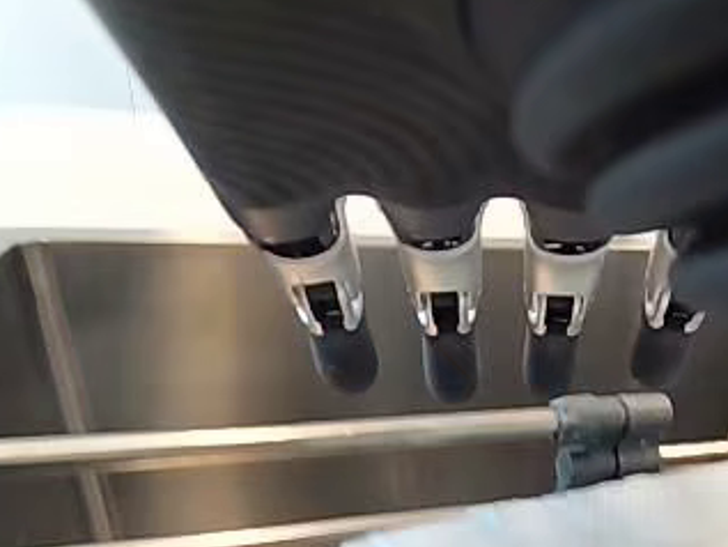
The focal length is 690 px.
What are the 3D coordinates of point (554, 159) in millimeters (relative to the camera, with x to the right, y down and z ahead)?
(19, -12, 71)

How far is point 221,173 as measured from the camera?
10.2 centimetres

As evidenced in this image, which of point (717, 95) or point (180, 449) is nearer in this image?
point (717, 95)

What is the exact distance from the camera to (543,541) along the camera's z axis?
115mm

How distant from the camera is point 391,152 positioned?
87mm

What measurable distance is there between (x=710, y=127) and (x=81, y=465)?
0.190m

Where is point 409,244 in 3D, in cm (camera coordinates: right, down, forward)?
(0.9, -0.6, 14.1)

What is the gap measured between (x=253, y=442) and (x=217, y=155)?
0.130 metres

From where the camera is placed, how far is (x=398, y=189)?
0.310ft

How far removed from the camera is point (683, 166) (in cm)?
5.9

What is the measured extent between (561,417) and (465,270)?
5.1cm

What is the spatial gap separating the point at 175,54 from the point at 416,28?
0.026 meters

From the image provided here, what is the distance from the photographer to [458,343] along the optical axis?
0.568ft

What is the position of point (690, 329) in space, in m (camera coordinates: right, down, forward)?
(0.073, 0.011, 0.147)

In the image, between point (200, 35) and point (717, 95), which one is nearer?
point (717, 95)

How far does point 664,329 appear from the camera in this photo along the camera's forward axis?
5.86 inches

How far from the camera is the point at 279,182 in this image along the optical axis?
98 millimetres

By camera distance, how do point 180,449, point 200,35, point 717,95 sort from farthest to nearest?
point 180,449 > point 200,35 > point 717,95

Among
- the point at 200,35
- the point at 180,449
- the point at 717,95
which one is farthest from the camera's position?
the point at 180,449

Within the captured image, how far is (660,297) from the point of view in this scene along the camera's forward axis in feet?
0.466

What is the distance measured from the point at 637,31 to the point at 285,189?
0.181 feet
